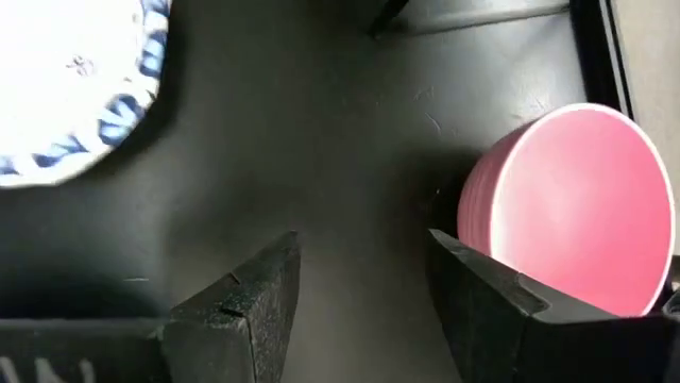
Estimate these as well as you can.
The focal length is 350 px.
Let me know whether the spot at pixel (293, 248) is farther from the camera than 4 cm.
Yes.
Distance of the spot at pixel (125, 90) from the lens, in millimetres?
182 mm.
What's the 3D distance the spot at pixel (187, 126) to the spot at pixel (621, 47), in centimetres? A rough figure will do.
35 cm.
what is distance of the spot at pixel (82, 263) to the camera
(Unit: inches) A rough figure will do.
8 in.
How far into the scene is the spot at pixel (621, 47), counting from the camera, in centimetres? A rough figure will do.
29 cm.
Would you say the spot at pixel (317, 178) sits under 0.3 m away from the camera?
Yes.
